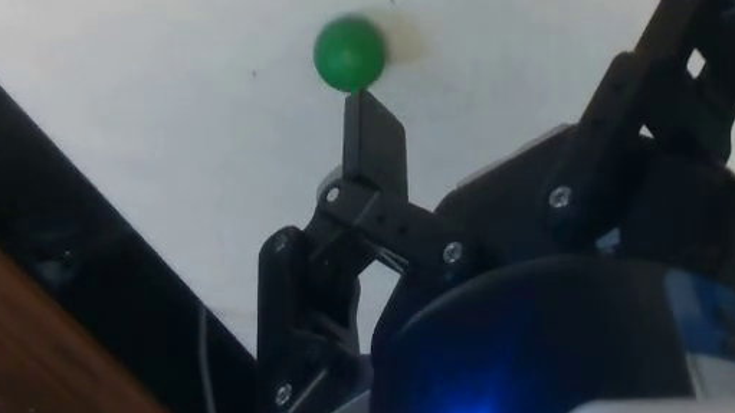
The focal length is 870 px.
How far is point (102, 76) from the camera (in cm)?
59.2
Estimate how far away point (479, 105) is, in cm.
55.3
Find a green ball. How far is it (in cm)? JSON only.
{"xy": [350, 51], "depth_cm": 49.7}
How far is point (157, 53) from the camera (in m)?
0.570
